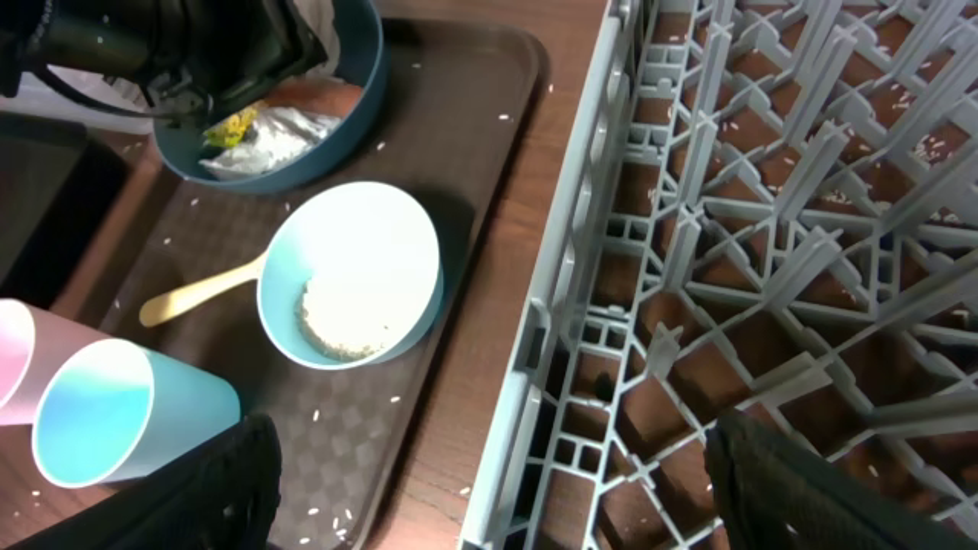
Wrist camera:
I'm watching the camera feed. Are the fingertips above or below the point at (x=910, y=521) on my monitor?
above
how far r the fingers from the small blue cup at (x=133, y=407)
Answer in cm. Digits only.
32.6
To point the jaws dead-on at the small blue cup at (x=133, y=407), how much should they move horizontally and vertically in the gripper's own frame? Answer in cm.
23.1 to the left, 14.2 down
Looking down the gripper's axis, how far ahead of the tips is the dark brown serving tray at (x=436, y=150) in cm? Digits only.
30.5
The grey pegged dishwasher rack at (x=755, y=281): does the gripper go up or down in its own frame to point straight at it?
down
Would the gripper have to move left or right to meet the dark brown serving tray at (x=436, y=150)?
left
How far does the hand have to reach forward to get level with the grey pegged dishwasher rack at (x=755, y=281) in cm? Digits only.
17.7
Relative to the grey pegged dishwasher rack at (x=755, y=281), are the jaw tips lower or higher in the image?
lower
